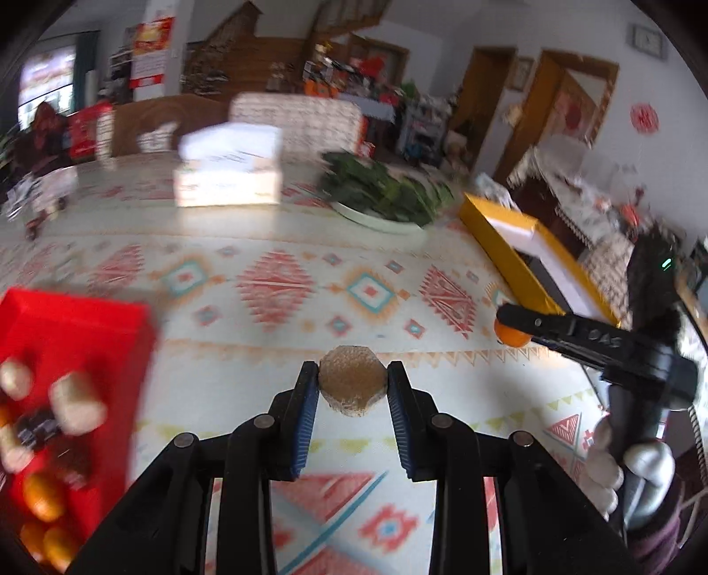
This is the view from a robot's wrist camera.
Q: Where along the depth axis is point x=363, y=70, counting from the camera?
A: Depth: 217.5 cm.
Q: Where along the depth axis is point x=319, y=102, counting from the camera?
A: Depth: 68.0 cm.
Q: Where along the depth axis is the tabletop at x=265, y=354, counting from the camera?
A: Depth: 19.7 cm.
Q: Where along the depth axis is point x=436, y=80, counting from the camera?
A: Depth: 332.1 cm.
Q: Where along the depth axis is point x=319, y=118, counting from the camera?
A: Depth: 70.9 cm.
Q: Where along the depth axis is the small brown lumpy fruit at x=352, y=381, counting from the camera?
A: Depth: 11.6 cm.
